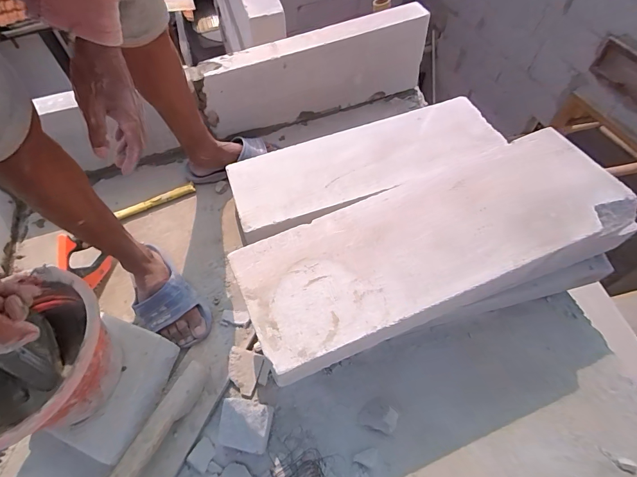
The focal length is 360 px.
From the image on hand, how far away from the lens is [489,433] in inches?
24.68

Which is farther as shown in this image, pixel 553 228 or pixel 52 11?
pixel 553 228

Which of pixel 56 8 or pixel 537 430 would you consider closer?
pixel 56 8

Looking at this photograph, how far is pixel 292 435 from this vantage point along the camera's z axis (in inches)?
23.69

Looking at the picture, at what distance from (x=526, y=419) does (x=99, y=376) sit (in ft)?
2.276

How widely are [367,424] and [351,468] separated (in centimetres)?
6.9

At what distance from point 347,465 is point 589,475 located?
1.216 feet

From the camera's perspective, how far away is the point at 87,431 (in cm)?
52.1

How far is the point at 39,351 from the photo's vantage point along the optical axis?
0.533 metres

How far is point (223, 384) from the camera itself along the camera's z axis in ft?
2.071

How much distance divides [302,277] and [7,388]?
1.609 feet

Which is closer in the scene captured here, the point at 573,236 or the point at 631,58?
the point at 573,236

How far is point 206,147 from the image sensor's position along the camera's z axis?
797 millimetres

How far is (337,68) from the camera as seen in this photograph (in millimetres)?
928

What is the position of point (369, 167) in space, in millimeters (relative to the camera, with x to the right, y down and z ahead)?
(105, -154, 778)

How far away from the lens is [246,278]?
0.519 m

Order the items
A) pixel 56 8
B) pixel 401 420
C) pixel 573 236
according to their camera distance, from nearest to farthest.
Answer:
pixel 56 8, pixel 573 236, pixel 401 420

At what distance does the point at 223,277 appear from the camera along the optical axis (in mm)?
757

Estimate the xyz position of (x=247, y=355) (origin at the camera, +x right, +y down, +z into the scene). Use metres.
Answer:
(-0.133, 0.216, 0.648)

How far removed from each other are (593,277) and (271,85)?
0.820 metres

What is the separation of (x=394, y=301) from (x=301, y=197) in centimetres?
33.6

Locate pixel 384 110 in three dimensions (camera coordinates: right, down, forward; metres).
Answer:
(0.179, -0.359, 1.021)

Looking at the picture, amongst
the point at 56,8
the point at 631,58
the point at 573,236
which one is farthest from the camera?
the point at 631,58
